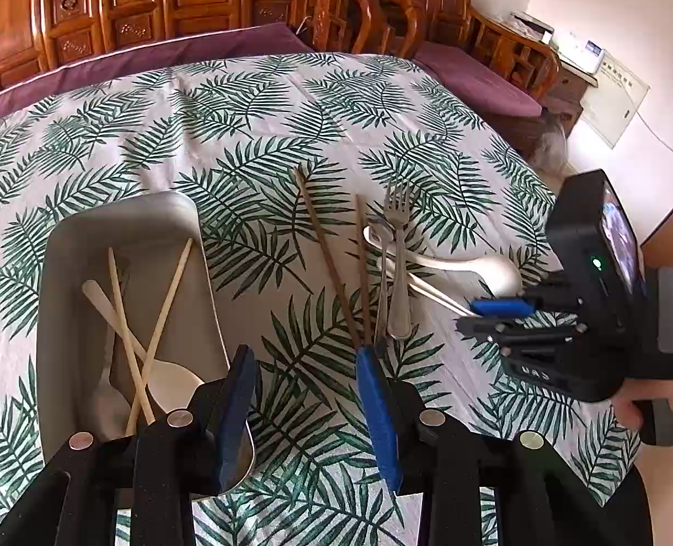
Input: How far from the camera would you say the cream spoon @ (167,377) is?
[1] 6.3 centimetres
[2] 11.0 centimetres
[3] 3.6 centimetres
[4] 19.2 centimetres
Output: [4] 19.2 centimetres
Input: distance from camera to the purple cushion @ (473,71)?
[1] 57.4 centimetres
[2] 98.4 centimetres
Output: [2] 98.4 centimetres
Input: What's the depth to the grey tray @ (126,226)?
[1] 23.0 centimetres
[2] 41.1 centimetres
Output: [1] 23.0 centimetres
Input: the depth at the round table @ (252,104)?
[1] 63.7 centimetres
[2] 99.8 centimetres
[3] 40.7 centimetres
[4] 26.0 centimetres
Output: [3] 40.7 centimetres
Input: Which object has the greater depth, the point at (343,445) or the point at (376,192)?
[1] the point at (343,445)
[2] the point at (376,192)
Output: [2] the point at (376,192)
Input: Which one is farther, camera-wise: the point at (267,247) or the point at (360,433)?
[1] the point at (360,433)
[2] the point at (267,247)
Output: [2] the point at (267,247)
